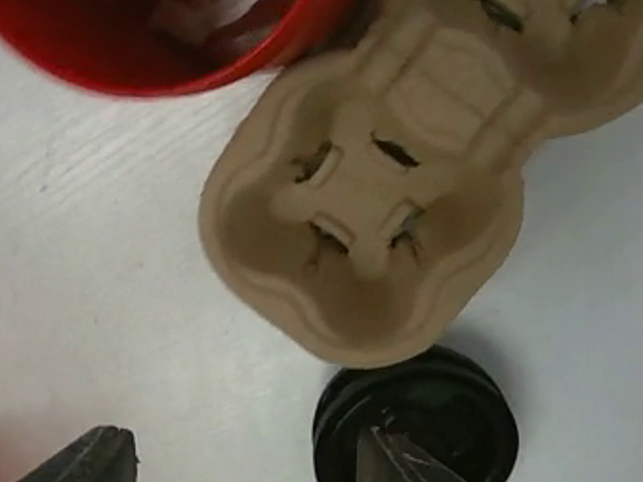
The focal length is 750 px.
Euclidean the surface at (321, 56)–the surface at (544, 290) (cm) = 15.2
Euclidean the surface at (260, 307)–the surface at (514, 258) (cm) = 12.0
Euclidean the surface at (144, 138)–the surface at (174, 48) (cm) = 6.9
the surface at (544, 290) camera range (cm) = 34.6
the surface at (514, 258) camera distance (cm) = 34.4
closer: the surface at (260, 307) or the surface at (144, 138) = surface at (260, 307)
the surface at (174, 48) distance from viewpoint (cm) = 28.8
